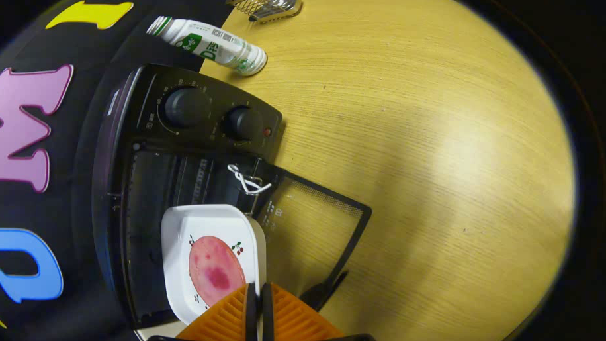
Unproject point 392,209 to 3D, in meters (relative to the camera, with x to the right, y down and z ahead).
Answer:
(0.096, 0.043, 0.213)

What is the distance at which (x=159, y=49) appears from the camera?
42.6 cm

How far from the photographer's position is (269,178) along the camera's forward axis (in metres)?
0.235

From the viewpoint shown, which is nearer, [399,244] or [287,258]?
[399,244]

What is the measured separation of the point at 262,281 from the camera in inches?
4.88

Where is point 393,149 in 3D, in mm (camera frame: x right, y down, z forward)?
(98, -28, 218)

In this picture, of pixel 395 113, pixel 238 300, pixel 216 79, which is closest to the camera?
pixel 238 300

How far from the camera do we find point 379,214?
219 mm

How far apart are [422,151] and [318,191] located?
0.130 meters

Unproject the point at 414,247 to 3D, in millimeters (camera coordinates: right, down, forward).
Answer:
(123, 86, 196)

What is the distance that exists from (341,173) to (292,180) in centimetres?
6.3

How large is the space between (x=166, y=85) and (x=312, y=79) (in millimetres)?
190

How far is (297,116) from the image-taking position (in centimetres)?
27.5

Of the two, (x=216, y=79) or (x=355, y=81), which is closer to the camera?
(x=216, y=79)

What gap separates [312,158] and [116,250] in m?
0.238

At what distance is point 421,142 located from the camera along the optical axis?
204 millimetres

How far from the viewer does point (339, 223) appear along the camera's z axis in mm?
235

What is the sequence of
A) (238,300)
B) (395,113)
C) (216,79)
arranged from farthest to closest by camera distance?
(395,113) → (216,79) → (238,300)

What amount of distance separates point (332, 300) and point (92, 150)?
624 millimetres

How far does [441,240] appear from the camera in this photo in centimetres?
18.2

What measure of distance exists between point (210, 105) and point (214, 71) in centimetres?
30.8

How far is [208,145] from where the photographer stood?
17.8cm
